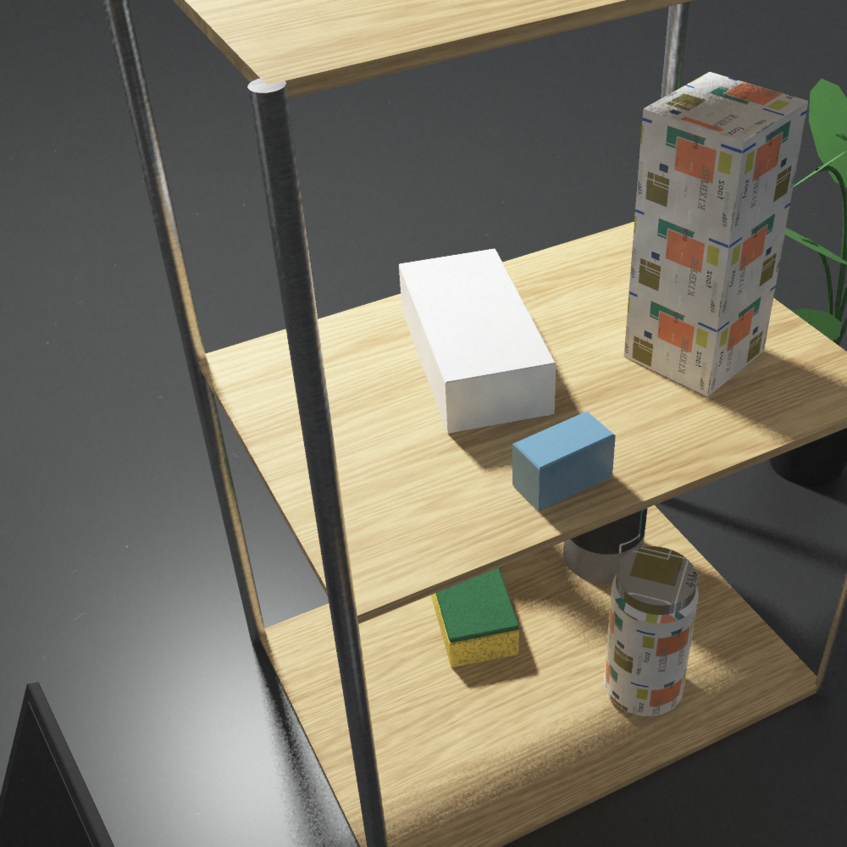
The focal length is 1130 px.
The box at pixel (476, 341) sits 76 cm from the camera.
Measured from the camera, the jar at pixel (650, 630) is 88 cm away.
The sponge at pixel (477, 620) lies at roughly 99 cm from the camera.
From the viewpoint of this photo, the surface at (309, 645) is 103 cm away.
The surface at (216, 123) has a depth from the camera of 191 cm.
The estimated depth of the surface at (714, 642) from the camera is 101 cm.
In camera coordinates, the surface at (538, 41) has a depth of 212 cm.
